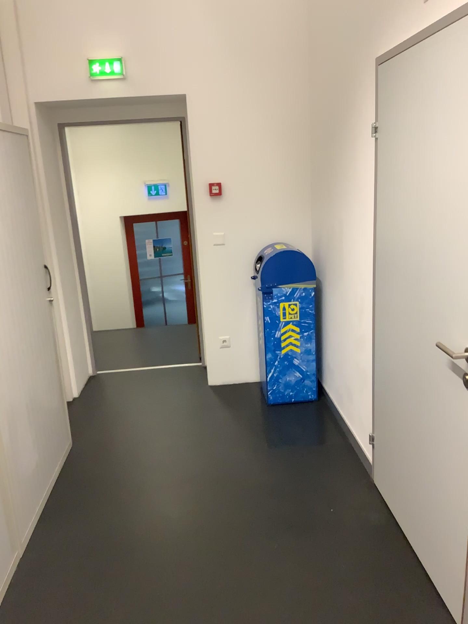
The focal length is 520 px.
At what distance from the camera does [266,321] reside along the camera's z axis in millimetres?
3502

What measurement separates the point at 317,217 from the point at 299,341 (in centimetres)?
86

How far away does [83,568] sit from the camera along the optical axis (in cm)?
222

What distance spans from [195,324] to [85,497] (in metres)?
1.63

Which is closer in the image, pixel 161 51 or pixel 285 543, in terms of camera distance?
pixel 285 543

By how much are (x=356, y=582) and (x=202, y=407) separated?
71.2 inches

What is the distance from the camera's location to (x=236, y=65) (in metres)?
3.49

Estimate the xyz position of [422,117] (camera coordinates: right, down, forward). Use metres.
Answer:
(0.64, -0.64, 1.79)

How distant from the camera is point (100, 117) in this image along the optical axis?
383cm

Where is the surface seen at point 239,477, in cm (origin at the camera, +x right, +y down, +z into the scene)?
(3, 93, 281)

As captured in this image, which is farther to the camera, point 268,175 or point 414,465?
point 268,175

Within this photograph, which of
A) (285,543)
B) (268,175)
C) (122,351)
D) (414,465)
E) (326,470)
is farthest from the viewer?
(122,351)

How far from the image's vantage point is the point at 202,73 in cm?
349

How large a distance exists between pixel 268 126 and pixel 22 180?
5.47 feet

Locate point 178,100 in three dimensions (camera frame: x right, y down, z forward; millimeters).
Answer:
(-375, -1397, 3561)

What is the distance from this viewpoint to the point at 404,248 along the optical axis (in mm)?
2047

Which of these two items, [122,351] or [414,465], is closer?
[414,465]

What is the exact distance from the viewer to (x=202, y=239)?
3.75m

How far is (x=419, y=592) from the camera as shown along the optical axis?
200 centimetres

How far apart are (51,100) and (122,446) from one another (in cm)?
231

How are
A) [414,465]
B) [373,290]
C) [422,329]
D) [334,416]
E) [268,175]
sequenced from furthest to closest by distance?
[268,175] > [334,416] > [373,290] > [414,465] > [422,329]

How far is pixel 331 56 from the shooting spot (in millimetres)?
2920

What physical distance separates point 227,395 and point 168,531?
4.99ft
